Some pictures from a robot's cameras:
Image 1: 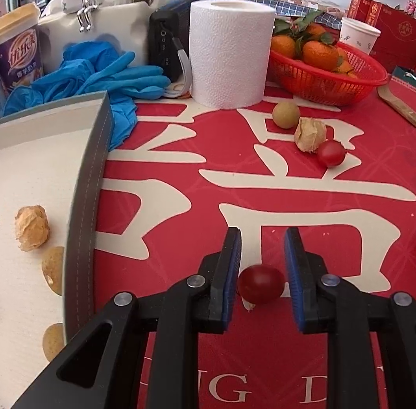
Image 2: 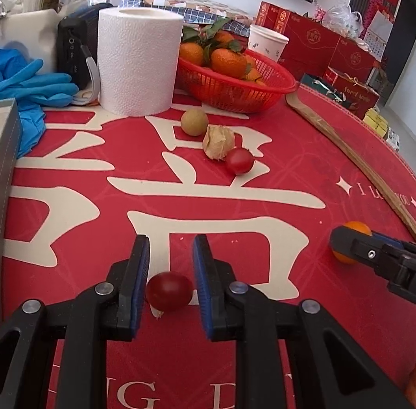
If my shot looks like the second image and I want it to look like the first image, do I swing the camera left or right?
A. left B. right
A
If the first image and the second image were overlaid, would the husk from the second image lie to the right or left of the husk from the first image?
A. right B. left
B
